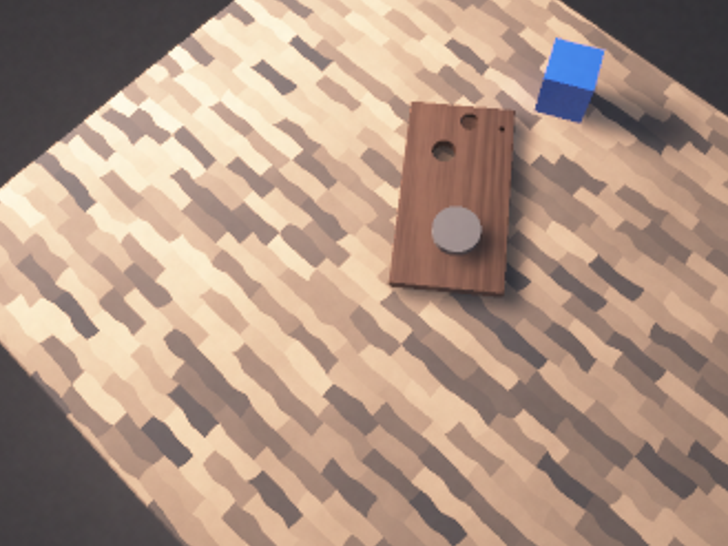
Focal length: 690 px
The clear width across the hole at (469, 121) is 0.7 in.
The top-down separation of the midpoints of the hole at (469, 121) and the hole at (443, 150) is 1.5 in.
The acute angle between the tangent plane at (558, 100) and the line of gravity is 0 deg.
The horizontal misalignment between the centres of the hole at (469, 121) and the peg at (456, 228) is 4.2 in.
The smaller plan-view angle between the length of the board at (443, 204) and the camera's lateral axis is 83 deg.
